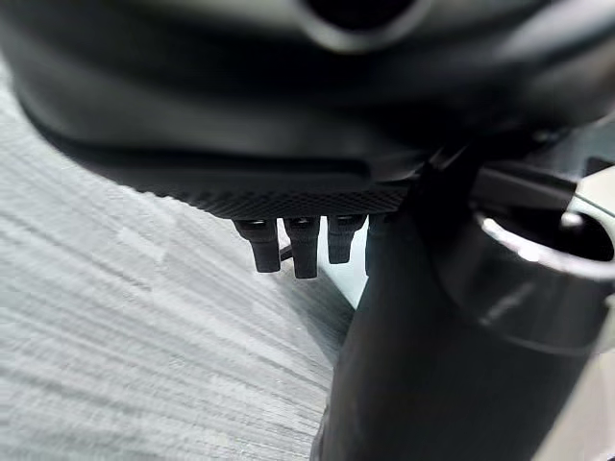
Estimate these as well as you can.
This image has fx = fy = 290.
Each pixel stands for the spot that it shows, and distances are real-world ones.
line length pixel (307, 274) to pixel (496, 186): 12 cm.
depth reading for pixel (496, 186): 5 cm.
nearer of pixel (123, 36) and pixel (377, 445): Pixel (123, 36).
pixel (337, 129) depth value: 5 cm.
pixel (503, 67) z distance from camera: 4 cm.
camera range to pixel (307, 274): 16 cm.
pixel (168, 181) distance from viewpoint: 5 cm.
